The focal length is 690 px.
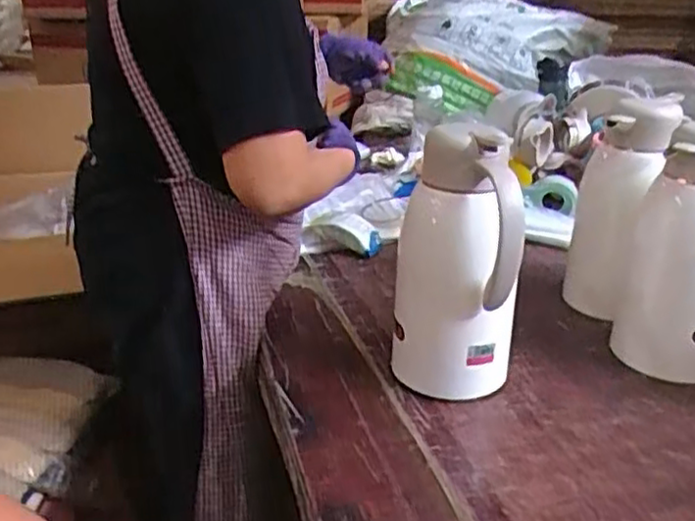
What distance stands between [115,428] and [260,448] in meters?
0.342

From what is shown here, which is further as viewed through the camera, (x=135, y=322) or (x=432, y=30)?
(x=432, y=30)

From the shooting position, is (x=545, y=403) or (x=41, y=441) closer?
(x=545, y=403)

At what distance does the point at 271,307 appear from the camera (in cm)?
90.2

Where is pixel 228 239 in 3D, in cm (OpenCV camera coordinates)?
(-14.1, -2.5, 82.4)

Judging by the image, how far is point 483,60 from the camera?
1.971 m

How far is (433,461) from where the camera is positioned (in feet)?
2.207

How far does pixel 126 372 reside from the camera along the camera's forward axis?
1080mm

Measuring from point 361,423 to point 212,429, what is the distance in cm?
24.9

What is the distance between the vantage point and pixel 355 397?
0.776 m

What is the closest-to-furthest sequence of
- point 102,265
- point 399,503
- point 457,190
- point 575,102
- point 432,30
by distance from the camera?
point 399,503
point 457,190
point 102,265
point 575,102
point 432,30

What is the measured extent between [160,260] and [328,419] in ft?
1.105

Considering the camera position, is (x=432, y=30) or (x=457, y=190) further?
(x=432, y=30)

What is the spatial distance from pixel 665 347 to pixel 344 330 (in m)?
0.384

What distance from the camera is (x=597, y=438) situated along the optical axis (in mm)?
714

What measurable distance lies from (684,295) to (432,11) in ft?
4.450

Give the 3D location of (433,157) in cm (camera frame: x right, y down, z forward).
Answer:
(8.6, -10.3, 69.4)

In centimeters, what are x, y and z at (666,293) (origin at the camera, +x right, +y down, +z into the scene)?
(35.8, 3.7, 78.2)

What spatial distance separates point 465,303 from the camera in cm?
72.0

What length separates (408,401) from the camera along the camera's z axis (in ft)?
2.502

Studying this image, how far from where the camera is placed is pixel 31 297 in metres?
1.068

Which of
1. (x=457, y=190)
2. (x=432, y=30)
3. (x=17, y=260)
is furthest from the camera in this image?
(x=432, y=30)

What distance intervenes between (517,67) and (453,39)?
0.208 meters
